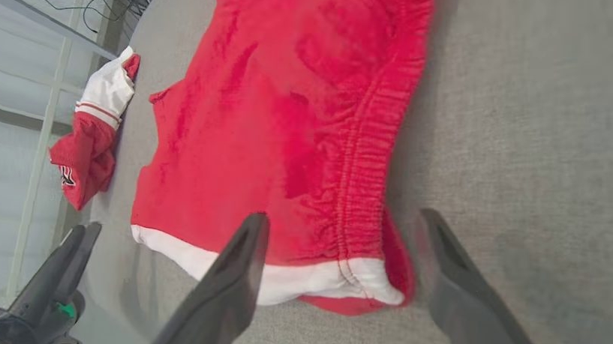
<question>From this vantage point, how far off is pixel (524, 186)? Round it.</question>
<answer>11 cm.</answer>
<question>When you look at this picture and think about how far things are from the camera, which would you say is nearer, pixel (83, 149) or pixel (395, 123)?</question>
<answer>Pixel (395, 123).</answer>
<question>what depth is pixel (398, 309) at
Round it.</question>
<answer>14 cm.</answer>
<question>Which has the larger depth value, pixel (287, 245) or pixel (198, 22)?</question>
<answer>Pixel (198, 22).</answer>
